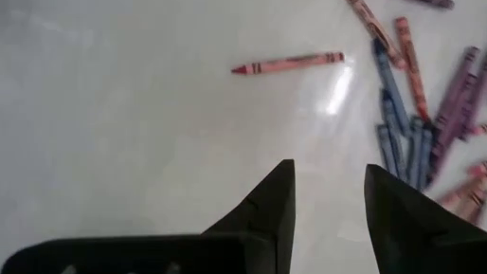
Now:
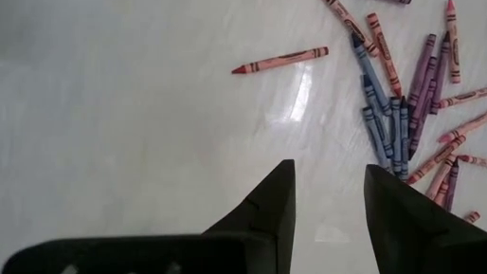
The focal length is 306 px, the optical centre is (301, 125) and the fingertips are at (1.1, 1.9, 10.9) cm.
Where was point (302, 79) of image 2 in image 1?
[311, 86]
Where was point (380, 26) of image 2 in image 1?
[410, 33]
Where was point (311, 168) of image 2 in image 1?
[316, 182]
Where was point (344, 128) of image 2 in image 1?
[354, 145]
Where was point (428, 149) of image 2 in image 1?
[452, 180]
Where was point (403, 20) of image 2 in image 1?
[439, 27]
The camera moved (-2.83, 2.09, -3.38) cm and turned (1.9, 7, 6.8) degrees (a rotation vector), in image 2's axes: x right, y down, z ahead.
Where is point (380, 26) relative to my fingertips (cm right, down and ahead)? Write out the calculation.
Match in image 1: (410, 33)
Lens distortion: small
With the camera's turn undone = (410, 33) rotated by (-1.9, -7, -6.8) degrees = (358, 37)
Shift in x = 358 - 380 = -22 px
Pixels from centre = 358 - 301 = 57 px
Depth = (focal length * move right - pixels from centre * move ahead) / shift = (306 * (-2.83) - 57 * (-3.38)) / (-22) = (-865.98 - (-192.66)) / (-22) = -673.32 / (-22) = 30.6 cm
Right of the camera = (x - centre x) * depth / focal length = (380 - 301) * 30.6 / 306 = 7.9 cm
Down from the camera = (y - centre y) * depth / focal length = (26 - 125) * 30.6 / 306 = -9.9 cm
From the fingertips = (right, down, depth) - fingertips = (7.9, -9.9, 30.6) - (1.1, 1.9, 10.9) = (6.8, -11.8, 19.7) cm
Between the fingers? no
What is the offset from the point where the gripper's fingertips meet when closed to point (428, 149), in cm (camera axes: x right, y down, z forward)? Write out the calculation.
Match in image 1: (452, 180)
Lens distortion: small
With the camera's turn undone = (452, 180) rotated by (-1.9, -7, -6.8) degrees = (414, 172)
Shift in y = 172 - 149 = 23 px
Pixels from centre = 172 - 125 = 47 px
Depth = (focal length * move down - pixels from centre * move ahead) / shift = (306 * 2.09 - 47 * (-3.38)) / 23 = (639.54 - (-158.86)) / 23 = 798.4 / 23 = 34.7 cm
Right of the camera = (x - centre x) * depth / focal length = (428 - 301) * 34.7 / 306 = 14.4 cm
Down from the camera = (y - centre y) * depth / focal length = (149 - 125) * 34.7 / 306 = 2.7 cm
From the fingertips = (right, down, depth) - fingertips = (14.4, 2.7, 34.7) - (1.1, 1.9, 10.9) = (13.3, 0.8, 23.8) cm
Between the fingers? no
